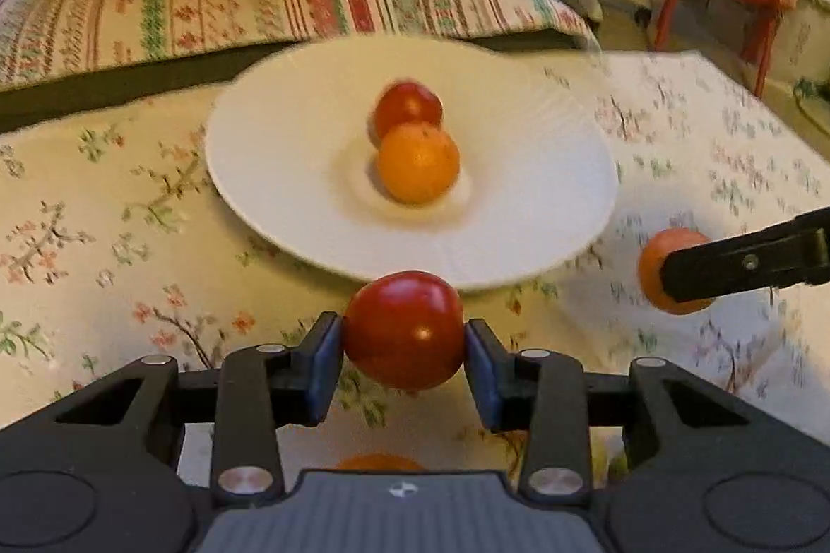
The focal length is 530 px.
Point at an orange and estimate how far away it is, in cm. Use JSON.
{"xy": [419, 158], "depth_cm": 25.6}
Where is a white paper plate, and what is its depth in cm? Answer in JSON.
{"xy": [289, 152], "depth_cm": 27.3}
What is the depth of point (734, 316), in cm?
24.4
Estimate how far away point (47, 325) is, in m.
0.20
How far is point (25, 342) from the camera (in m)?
0.19
